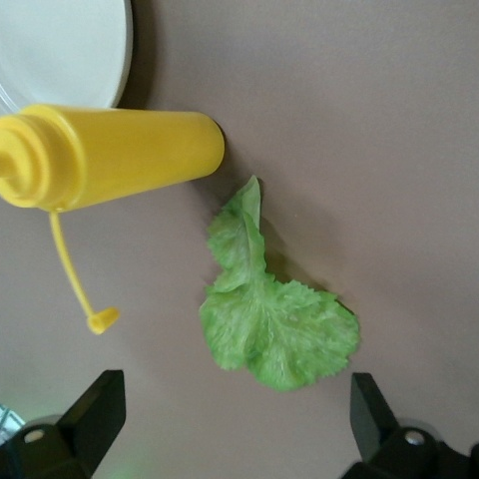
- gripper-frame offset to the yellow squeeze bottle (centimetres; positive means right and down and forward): -7.5, -9.3, 0.1
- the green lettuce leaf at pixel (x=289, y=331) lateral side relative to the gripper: right
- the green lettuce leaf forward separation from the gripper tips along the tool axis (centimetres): 12.2
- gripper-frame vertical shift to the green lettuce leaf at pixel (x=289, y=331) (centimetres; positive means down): 2.2
